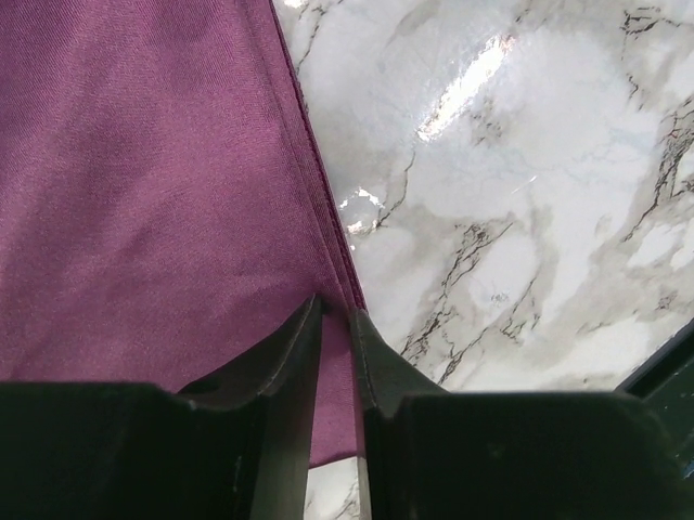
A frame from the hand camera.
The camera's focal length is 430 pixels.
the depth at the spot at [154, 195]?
approx. 5 inches

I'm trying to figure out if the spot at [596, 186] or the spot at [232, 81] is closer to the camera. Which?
the spot at [232, 81]

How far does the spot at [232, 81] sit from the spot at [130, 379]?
approx. 5 inches

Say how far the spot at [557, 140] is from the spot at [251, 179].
approx. 4 inches

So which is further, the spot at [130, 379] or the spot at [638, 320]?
the spot at [638, 320]

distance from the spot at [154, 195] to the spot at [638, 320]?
approx. 8 inches

